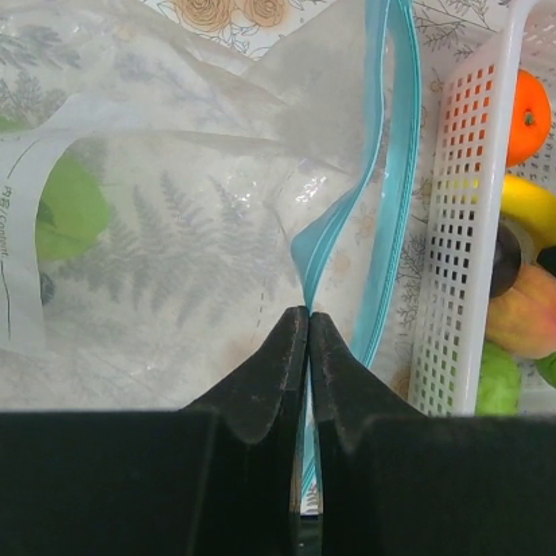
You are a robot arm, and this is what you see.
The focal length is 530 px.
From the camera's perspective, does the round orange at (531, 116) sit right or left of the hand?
right
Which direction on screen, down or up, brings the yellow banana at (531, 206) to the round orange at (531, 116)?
up
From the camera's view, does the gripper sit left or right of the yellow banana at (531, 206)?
left
